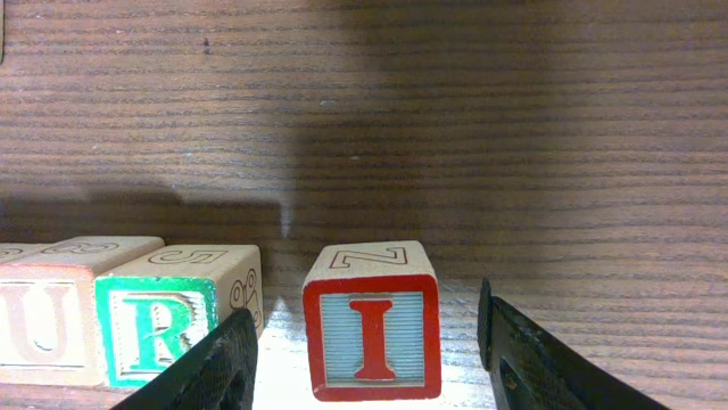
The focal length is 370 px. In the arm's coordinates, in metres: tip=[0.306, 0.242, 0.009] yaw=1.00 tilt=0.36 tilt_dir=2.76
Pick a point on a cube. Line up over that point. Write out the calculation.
Cube: pixel (370, 285)
Where the gripper would land: (359, 339)
Offset right in the picture: about 0.004 m
Offset up in the picture: about 0.018 m
Picture right, in the arm's axes = (cos(yaw), sin(yaw)) = (cos(1.00), sin(1.00)) = (0.540, 0.841)
Picture up, in the arm's axes = (-sin(yaw), cos(yaw)) = (-0.841, 0.540)
Move = offset right * picture right + offset up * picture up = 0.004 * (0.540, 0.841) + 0.018 * (-0.841, 0.540) = (-0.013, 0.013) m
New position = tip + move = (0.306, 0.242) + (-0.013, 0.013) = (0.293, 0.255) m
Length of the move = sqrt((-0.013)^2 + 0.013^2) = 0.018 m
Lined up already (within 0.02 m)? 0.018 < 0.02, so yes
